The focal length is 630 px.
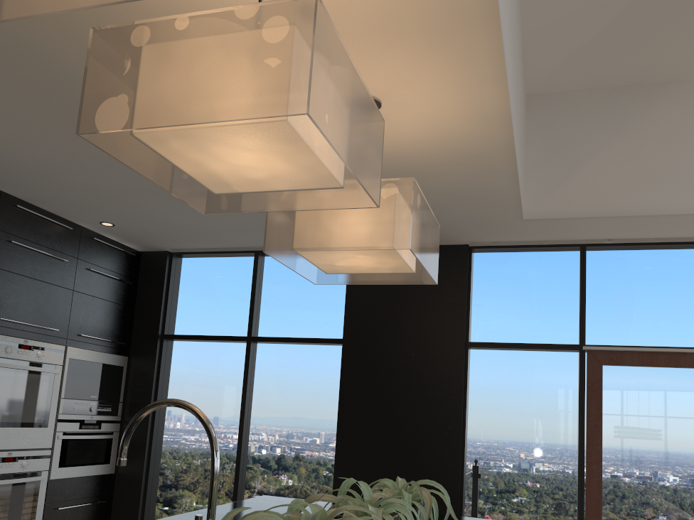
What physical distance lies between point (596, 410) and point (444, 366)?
102cm

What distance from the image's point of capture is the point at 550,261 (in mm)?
4351

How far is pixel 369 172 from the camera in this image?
1644mm

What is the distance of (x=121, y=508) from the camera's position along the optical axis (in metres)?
4.75

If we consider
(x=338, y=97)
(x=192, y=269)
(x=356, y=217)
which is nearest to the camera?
(x=338, y=97)

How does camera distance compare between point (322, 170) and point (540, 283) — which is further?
point (540, 283)

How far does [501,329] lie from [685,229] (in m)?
1.29

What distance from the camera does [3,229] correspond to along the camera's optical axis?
3965mm

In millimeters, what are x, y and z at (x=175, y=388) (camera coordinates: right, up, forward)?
(-1375, -1030, 4982)

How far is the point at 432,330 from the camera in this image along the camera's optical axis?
437cm

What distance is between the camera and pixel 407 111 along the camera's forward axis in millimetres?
2664

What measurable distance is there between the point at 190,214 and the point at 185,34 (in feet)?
9.57

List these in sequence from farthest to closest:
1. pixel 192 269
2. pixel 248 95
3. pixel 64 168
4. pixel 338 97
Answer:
pixel 192 269 → pixel 64 168 → pixel 338 97 → pixel 248 95

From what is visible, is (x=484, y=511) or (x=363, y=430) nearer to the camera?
(x=484, y=511)

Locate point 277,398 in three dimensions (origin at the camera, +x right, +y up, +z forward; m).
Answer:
(-0.53, -1.05, 4.70)

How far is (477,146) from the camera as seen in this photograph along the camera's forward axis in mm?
2939

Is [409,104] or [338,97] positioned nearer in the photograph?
[338,97]

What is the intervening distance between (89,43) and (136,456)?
13.3 feet

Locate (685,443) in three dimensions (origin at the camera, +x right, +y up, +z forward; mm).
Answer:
(2078, -1123, 3734)

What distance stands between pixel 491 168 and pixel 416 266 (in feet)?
2.68

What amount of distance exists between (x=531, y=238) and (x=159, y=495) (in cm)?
341

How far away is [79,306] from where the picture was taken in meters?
4.56

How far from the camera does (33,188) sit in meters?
3.93
